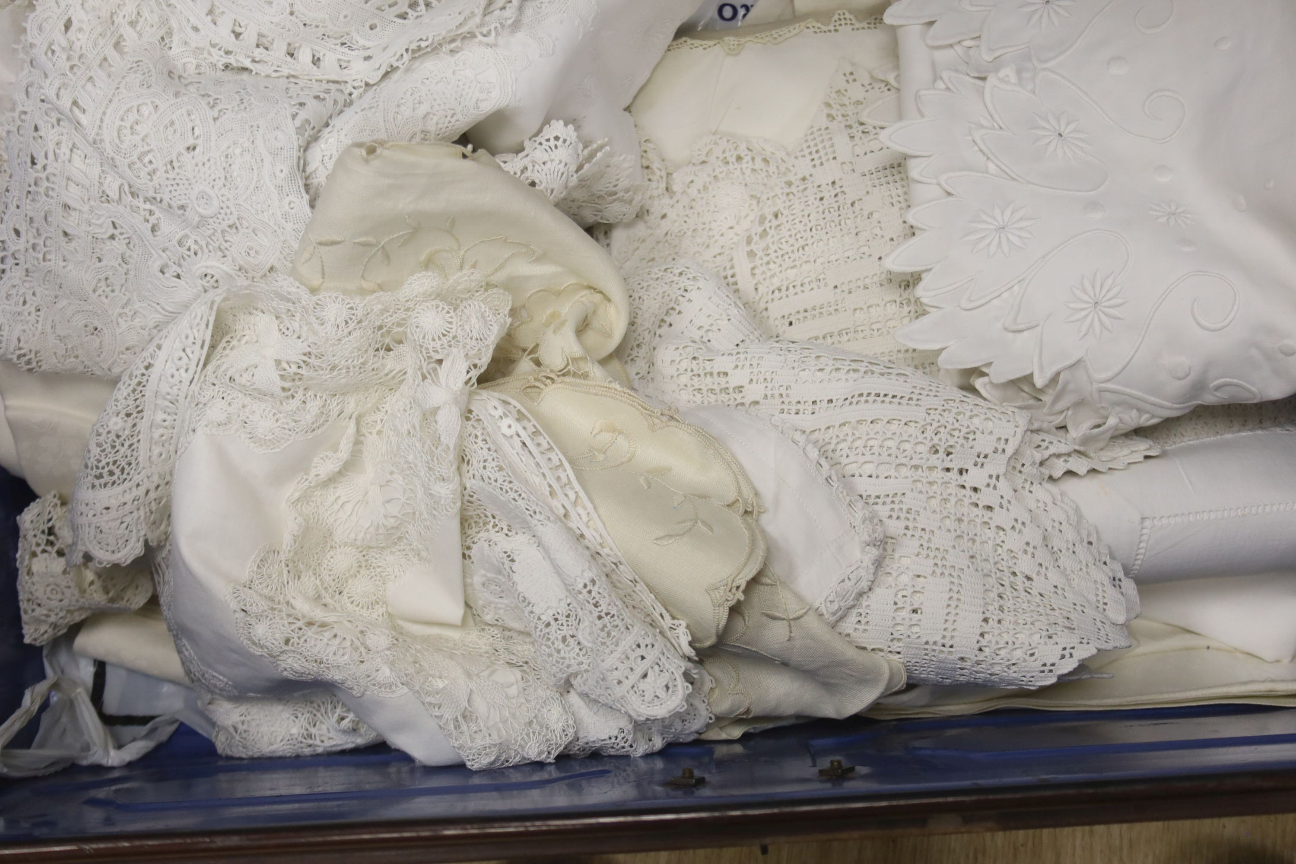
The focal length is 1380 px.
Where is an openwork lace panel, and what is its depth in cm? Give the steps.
Position in the image: (920, 481)
Opposite edges: (640, 275), (1103, 648)
Size in pixels = sqrt((1103 - 640)^2 + (648 - 275)^2) = 595 px
True size ≈ 30.0 cm
Depth = focal length * true size / size in pixels = 1380 * 30.0 / 595 = 69.6 cm
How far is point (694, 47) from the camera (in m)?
0.831
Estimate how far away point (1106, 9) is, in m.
0.705
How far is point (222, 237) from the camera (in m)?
0.664
